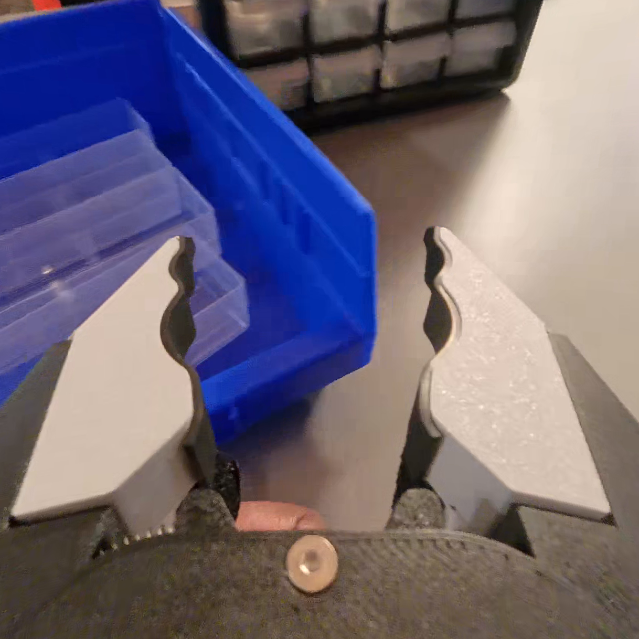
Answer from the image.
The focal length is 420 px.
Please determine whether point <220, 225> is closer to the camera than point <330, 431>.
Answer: nope
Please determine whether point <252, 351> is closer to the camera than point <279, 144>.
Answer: nope
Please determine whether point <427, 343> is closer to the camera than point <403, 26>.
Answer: yep
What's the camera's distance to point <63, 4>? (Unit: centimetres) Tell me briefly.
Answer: Depth: 139.1 cm.
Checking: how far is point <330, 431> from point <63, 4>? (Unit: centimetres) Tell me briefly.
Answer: 191.7 cm or so.
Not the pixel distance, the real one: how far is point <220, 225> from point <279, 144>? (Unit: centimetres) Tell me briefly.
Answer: Close to 11.5 cm.
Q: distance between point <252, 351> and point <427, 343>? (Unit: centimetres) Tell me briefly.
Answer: Roughly 9.4 cm.
